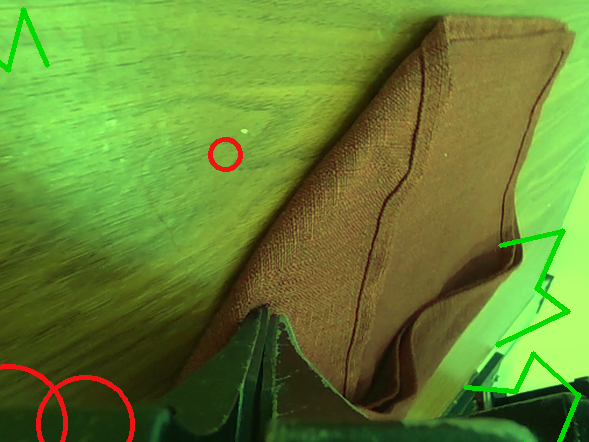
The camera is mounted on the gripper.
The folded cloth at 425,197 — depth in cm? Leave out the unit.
20.6
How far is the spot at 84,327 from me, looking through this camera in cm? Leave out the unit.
10.3
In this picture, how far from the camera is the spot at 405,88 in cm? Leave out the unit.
15.4
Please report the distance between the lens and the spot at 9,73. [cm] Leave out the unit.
7.5
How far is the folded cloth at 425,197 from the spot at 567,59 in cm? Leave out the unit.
19.5
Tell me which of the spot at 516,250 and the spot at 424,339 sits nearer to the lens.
spot at 424,339
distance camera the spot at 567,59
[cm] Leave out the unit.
31.5
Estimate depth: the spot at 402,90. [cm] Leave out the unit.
15.3
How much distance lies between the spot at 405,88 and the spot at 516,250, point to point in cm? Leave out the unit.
25.4
